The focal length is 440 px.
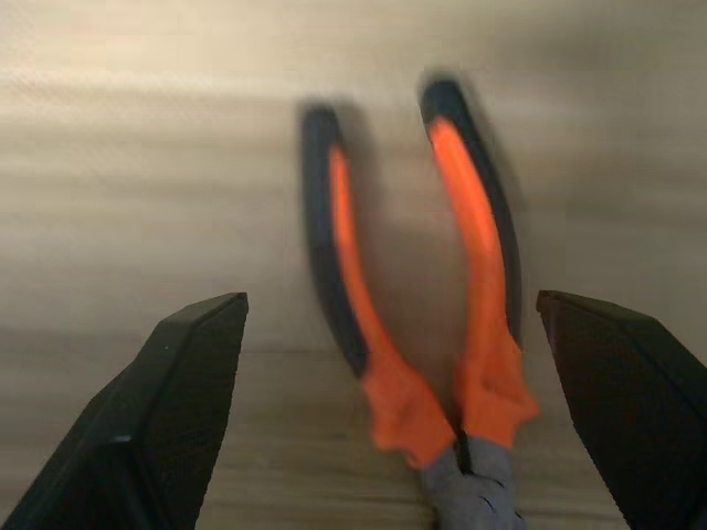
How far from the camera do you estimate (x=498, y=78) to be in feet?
0.45

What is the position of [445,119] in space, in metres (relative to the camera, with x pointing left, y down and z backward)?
(-0.028, -0.041, -0.123)

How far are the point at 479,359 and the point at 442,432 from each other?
0.079ft

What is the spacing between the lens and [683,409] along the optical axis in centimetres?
6.1

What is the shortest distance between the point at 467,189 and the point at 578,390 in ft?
0.20

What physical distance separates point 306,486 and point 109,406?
91 mm

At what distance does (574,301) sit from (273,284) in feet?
0.27

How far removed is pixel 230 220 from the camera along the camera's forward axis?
0.439 feet

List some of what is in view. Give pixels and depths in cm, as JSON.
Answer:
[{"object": "pliers", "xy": [398, 402], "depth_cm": 12.5}]

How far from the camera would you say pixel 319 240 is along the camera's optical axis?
4.85 inches

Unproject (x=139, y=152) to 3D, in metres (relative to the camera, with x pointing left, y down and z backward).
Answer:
(0.064, -0.034, -0.133)

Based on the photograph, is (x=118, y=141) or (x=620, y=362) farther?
(x=118, y=141)

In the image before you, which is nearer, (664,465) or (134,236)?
(664,465)

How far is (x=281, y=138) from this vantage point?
0.14 meters

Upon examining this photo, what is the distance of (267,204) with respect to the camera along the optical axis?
0.441ft

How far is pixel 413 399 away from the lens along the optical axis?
0.12 m

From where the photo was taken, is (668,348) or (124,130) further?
(124,130)

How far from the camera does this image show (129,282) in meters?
0.13
